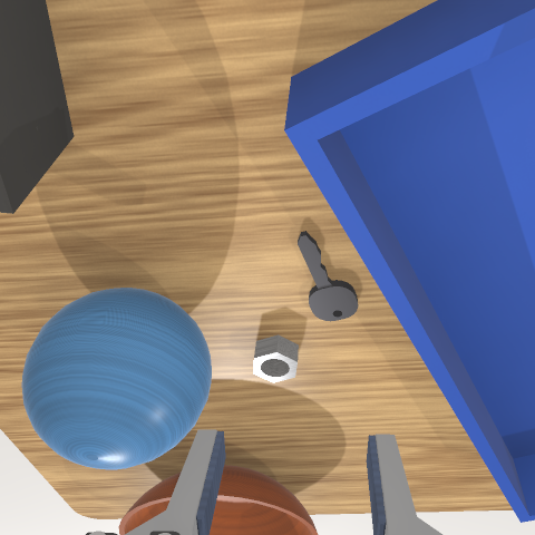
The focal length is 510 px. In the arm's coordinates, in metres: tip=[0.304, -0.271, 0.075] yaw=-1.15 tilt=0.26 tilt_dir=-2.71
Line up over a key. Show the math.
Key: at (326, 291)
Going straight down, the gripper lands at: (303, 278)
Offset right in the image ≈ 0.010 m
Offset up in the image ≈ -0.003 m
Image right, in the arm's axes = (cos(yaw), sin(yaw)) = (cos(-1.15), sin(-1.15)) = (0.408, -0.913)
Image up, in the arm's axes = (-sin(yaw), cos(yaw)) = (0.913, 0.408)
Move = offset right × image right + offset up × image up = 0.010 × (0.408, -0.913) + (-0.003) × (0.913, 0.408) = (0.001, -0.010) m
Target = tip + move = (0.304, -0.271) + (0.001, -0.010) = (0.305, -0.281) m
Distance to move = √(0.001² + (-0.010)²) = 0.010 m
Lined up before moving (within 0.02 m)? 0.010 < 0.02, so yes
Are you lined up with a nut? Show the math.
Nut: at (275, 367)
Going straight down, the gripper lands at: (303, 278)
Offset right in the image ≈ -0.012 m
Offset up in the image ≈ -0.052 m
Image right, in the arm's axes = (cos(yaw), sin(yaw)) = (cos(-1.15), sin(-1.15)) = (0.408, -0.913)
Image up, in the arm's axes = (-sin(yaw), cos(yaw)) = (0.913, 0.408)
Move = offset right × image right + offset up × image up = -0.012 × (0.408, -0.913) + (-0.052) × (0.913, 0.408) = (-0.052, -0.010) m
Target = tip + move = (0.304, -0.271) + (-0.052, -0.010) = (0.252, -0.281) m
Distance to move = √((-0.052)² + (-0.010)²) = 0.053 m
Lined up (within 0.02 m)? 0.053 ≥ 0.02, so no
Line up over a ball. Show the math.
Ball: at (116, 378)
Going straight down, the gripper lands at: (303, 278)
Offset right in the image ≈ -0.058 m
Offset up in the image ≈ 0.003 m
Image right, in the arm's axes = (cos(yaw), sin(yaw)) = (cos(-1.15), sin(-1.15)) = (0.408, -0.913)
Image up, in the arm's axes = (-sin(yaw), cos(yaw)) = (0.913, 0.408)
Move = offset right × image right + offset up × image up = -0.058 × (0.408, -0.913) + 0.003 × (0.913, 0.408) = (-0.021, 0.054) m
Target = tip + move = (0.304, -0.271) + (-0.021, 0.054) = (0.283, -0.217) m
Distance to move = √((-0.021)² + 0.054²) = 0.058 m
Lined up before moving (within 0.02 m)? 0.058 ≥ 0.02, so no
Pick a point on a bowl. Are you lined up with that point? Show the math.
Bowl: at (233, 511)
Going straight down, the gripper lands at: (303, 278)
Offset right in the image ≈ -0.044 m
Offset up in the image ≈ -0.206 m
Image right, in the arm's axes = (cos(yaw), sin(yaw)) = (cos(-1.15), sin(-1.15)) = (0.408, -0.913)
Image up, in the arm's axes = (-sin(yaw), cos(yaw)) = (0.913, 0.408)
Move = offset right × image right + offset up × image up = -0.044 × (0.408, -0.913) + (-0.206) × (0.913, 0.408) = (-0.206, -0.044) m
Target = tip + move = (0.304, -0.271) + (-0.206, -0.044) = (0.098, -0.315) m
Distance to move = √((-0.206)² + (-0.044)²) = 0.211 m
Lined up (within 0.02 m)? 0.211 ≥ 0.02, so no
